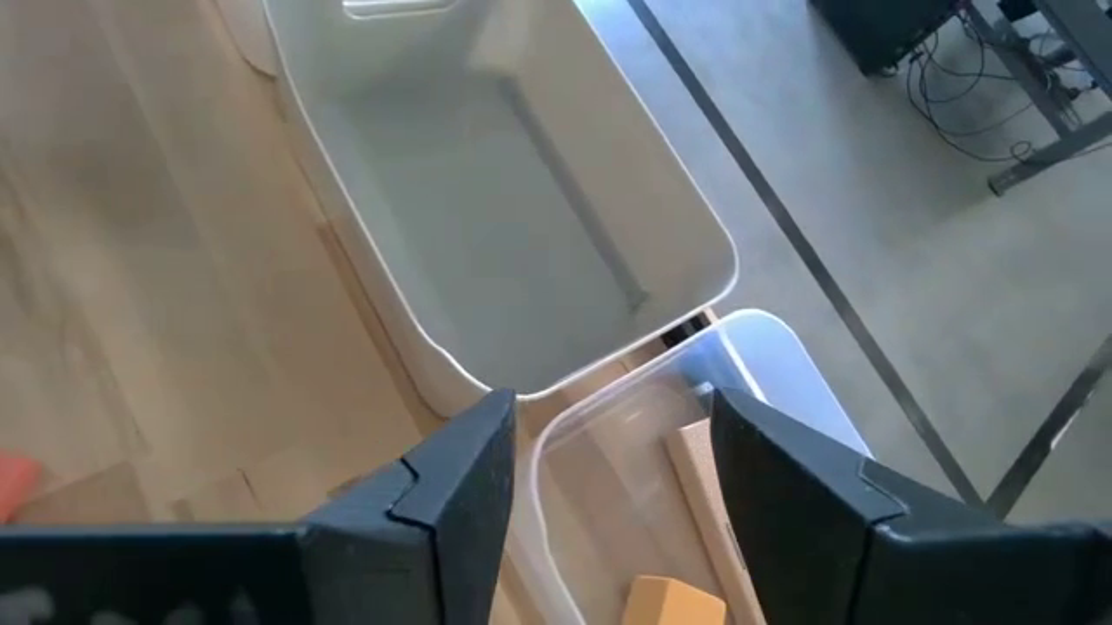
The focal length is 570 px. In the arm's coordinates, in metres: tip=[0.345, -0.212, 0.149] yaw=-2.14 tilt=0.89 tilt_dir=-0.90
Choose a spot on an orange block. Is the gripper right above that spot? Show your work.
Orange block: pixel (21, 469)
Where the gripper would land: (452, 511)
Gap right in the image ≈ -0.145 m
Gap up in the image ≈ 0.004 m
Image right, in the arm's axes = (cos(yaw), sin(yaw)) = (cos(-2.14), sin(-2.14)) = (-0.539, -0.842)
Image up, in the arm's axes = (-sin(yaw), cos(yaw)) = (0.842, -0.539)
Move = gap right × image right + gap up × image up = -0.145 × (-0.539, -0.842) + 0.004 × (0.842, -0.539) = (0.082, 0.120) m
Goal = tip + move = (0.345, -0.212) + (0.082, 0.120) = (0.427, -0.092) m
Distance to move = √(0.082² + 0.120²) = 0.145 m
Lined up (within 0.02 m)? 0.145 ≥ 0.02, so no
